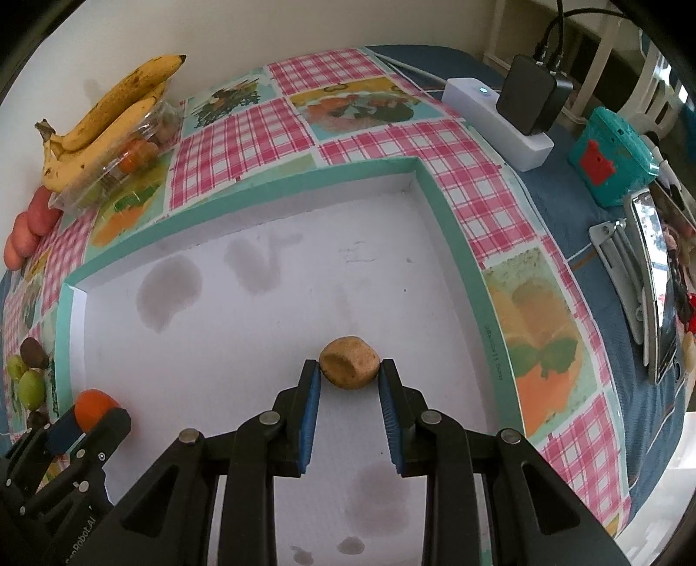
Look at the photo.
- the small tan-brown fruit located at x=349, y=368 vs the white power strip located at x=496, y=126 farther: the white power strip
- depth at the tray located at x=305, y=178: 13.7 centimetres
- range the tray located at x=305, y=178 to the white power strip located at x=496, y=126: 17.4 centimetres
- the point at x=517, y=325 depth estimate: 13.6 centimetres
- lens-to-point at x=357, y=283 distance: 14.4 centimetres
- Euclidean the point at x=501, y=183–the point at x=357, y=283: 13.6 centimetres
- the point at x=501, y=183 camera depth: 16.2 centimetres
- the point at x=242, y=85 distance from lens: 23.7 centimetres
